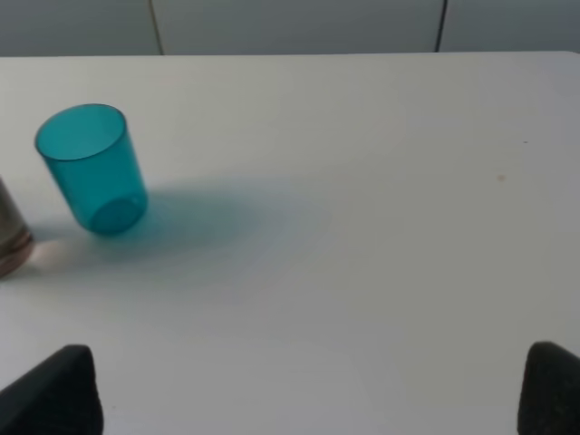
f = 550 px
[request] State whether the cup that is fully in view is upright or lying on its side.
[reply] Upright
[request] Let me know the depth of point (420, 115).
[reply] roughly 55.4 cm
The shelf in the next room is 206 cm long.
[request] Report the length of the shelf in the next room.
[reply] 206 cm
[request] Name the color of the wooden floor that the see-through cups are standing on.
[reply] It's not a wooden floor; it's a plain whitish surface.
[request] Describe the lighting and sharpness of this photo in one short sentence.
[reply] The scene is evenly lit, with slightly soft focus.
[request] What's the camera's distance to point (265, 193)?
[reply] roughly 48.8 cm
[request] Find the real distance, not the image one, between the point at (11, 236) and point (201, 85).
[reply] roughly 25.7 cm
